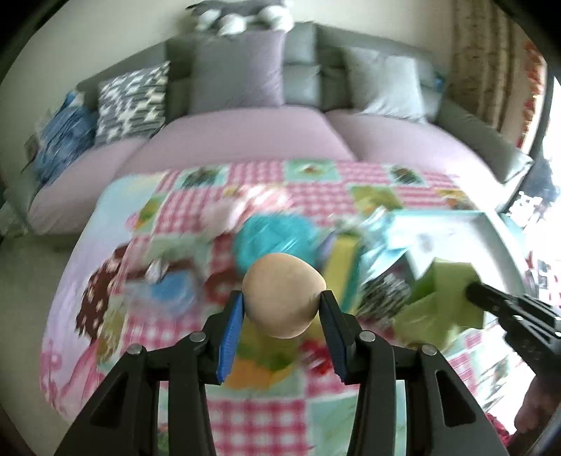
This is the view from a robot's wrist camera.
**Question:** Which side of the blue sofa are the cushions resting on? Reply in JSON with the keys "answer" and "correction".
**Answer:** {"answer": "The cushions rest against the back and the left end.", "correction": "The sofa isn't blue; it has pinkish seats and a grey-green back."}

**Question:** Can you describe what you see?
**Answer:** My dark gripper is holding a round beige object over a cluttered table with a checked, patterned cover, with a cushioned sofa behind it and another robot gripper at the right.

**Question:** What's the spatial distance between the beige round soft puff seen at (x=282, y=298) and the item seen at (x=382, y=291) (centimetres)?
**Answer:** 17.7

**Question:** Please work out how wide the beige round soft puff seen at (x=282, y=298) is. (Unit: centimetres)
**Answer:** 4.8

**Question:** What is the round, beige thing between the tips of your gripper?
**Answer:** A round, puff-like disc

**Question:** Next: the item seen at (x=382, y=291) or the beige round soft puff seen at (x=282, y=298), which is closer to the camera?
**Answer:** beige round soft puff

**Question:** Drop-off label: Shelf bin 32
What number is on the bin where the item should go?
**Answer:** Bin 32

